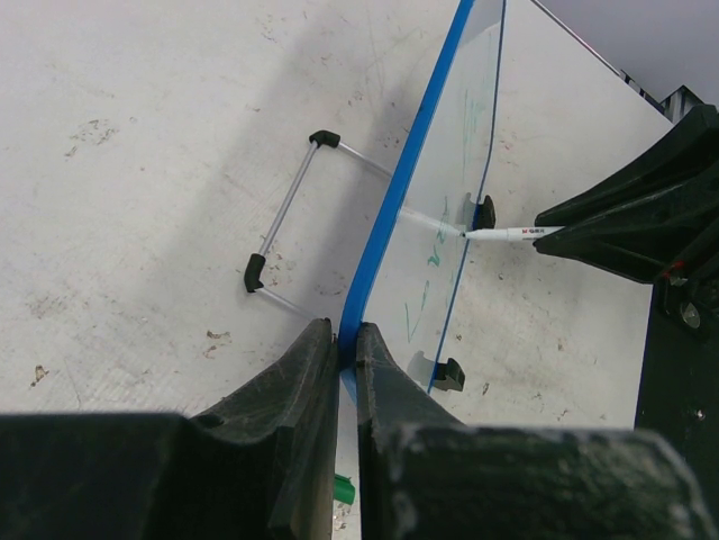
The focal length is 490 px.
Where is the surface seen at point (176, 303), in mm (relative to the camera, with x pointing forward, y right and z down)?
(306, -115, 21)

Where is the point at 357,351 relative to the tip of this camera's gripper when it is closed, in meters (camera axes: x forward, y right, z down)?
(-0.030, 0.004, 0.001)

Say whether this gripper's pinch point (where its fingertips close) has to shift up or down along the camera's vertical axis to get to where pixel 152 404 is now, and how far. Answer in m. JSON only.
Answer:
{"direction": "down", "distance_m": 0.059}

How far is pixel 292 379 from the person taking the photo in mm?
95

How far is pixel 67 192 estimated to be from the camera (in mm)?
303

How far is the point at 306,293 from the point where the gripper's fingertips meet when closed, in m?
0.20

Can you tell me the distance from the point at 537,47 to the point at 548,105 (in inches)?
3.42

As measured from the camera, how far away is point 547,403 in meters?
0.40

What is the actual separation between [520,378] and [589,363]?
85 millimetres

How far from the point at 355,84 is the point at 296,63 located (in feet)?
0.18

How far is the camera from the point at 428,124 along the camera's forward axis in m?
0.18

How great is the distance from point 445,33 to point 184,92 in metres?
0.30

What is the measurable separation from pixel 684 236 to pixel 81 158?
1.251 ft

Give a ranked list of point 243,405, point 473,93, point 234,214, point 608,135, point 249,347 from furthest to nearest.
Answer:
point 608,135 → point 234,214 → point 249,347 → point 473,93 → point 243,405

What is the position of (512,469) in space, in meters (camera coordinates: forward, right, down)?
(0.032, 0.010, 0.013)

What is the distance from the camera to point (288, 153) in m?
0.38

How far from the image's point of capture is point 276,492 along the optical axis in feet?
0.18

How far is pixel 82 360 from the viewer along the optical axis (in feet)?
0.90

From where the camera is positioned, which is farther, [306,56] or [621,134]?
[621,134]

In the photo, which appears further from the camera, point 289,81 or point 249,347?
point 289,81

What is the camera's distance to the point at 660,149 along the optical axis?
297mm

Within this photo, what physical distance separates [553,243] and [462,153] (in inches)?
4.25

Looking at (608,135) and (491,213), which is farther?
(608,135)

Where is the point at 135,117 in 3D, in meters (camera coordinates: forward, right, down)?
(0.340, -0.157, -0.106)

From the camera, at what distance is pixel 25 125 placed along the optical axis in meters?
0.31

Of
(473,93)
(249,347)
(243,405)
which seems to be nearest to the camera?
(243,405)

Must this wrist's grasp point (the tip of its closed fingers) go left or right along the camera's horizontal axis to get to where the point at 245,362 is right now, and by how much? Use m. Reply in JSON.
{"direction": "left", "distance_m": 0.069}
